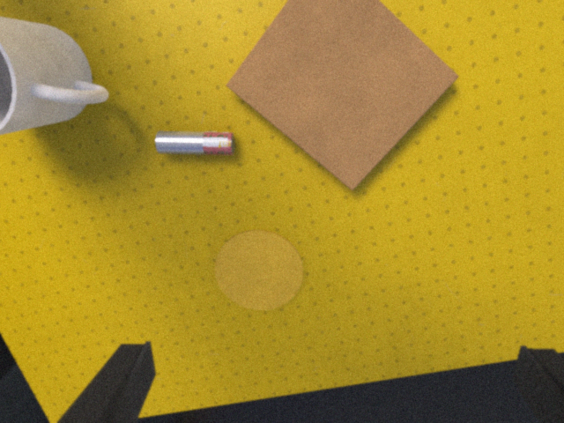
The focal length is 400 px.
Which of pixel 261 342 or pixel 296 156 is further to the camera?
pixel 261 342

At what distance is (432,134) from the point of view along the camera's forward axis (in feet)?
1.219

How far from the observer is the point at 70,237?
0.424 meters

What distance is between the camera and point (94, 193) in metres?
0.406

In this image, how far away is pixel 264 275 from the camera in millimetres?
424

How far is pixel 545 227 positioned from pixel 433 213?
0.109 m

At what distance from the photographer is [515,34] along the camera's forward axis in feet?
1.119

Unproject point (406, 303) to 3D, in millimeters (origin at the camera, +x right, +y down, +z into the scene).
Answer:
(133, 98, 431)

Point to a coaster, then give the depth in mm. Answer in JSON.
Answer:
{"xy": [259, 270], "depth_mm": 422}

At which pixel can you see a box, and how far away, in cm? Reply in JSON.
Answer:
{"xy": [341, 81], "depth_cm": 34.0}

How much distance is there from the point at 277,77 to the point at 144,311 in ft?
0.963

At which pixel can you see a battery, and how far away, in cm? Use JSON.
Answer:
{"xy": [195, 143], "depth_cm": 36.3}

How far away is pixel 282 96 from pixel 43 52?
188mm

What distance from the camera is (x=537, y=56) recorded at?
0.346 metres

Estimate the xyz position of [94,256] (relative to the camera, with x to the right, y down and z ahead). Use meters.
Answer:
(-0.202, 0.049, 0.430)

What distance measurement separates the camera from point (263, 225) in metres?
0.409

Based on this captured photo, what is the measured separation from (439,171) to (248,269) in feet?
0.699

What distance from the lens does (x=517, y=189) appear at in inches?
15.15
